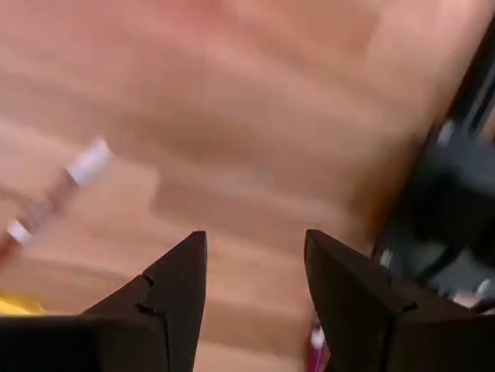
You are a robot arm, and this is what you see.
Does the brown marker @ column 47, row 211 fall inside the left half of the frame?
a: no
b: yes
b: yes

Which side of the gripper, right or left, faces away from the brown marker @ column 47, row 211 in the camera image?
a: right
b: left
a: right

